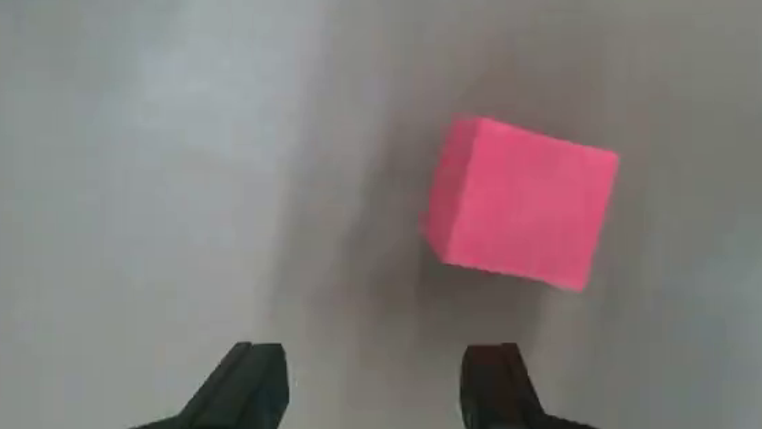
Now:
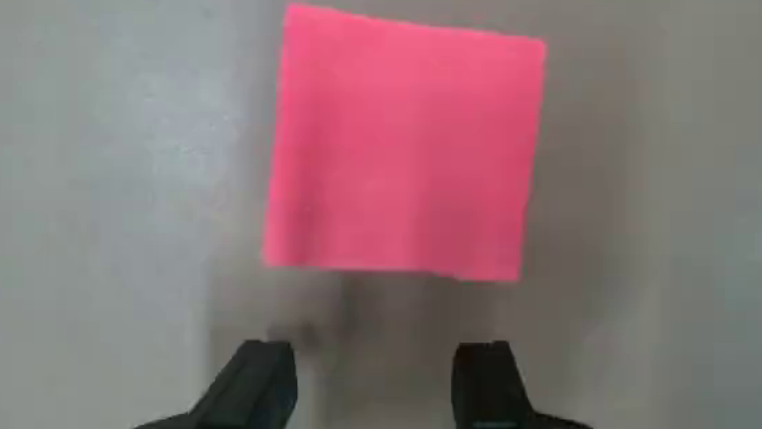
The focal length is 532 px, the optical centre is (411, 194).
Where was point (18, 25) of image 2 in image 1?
[278, 83]
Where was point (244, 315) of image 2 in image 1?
[386, 287]
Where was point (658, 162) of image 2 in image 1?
[666, 221]
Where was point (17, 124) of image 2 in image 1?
[266, 145]
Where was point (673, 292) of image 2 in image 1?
[663, 309]
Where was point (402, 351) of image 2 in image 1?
[481, 324]
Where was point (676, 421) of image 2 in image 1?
[651, 396]
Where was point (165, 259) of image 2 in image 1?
[342, 244]
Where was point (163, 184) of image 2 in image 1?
[350, 195]
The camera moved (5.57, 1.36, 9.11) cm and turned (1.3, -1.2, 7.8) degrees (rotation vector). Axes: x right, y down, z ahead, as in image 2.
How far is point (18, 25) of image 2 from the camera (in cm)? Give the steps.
Same point in image 1: (278, 83)
Lens distortion: small
Without the rotation = (278, 83) rotated by (-1.3, 1.2, -7.8) degrees = (277, 114)
Parallax in x = 277 - 18 = 259 px
Pixels from centre = 277 - 411 = -134 px
Depth = (focal length * move right - pixels from centre * move ahead) / parallax = (532 * 5.57 - (-134) * 9.11) / 259 = (2963.24 - (-1220.74)) / 259 = 4183.98 / 259 = 16.2 cm
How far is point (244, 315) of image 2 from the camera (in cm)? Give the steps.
Same point in image 1: (386, 287)
Lens distortion: small
Without the rotation = (386, 287) rotated by (-1.3, 1.2, -7.8) degrees = (411, 301)
Parallax in x = 411 - 244 = 167 px
Pixels from centre = 411 - 411 = 0 px
Depth = (focal length * move right - pixels from centre * move ahead) / parallax = (532 * 5.57 - 0 * 9.11) / 167 = (2963.24 - 0) / 167 = 2963.24 / 167 = 17.7 cm
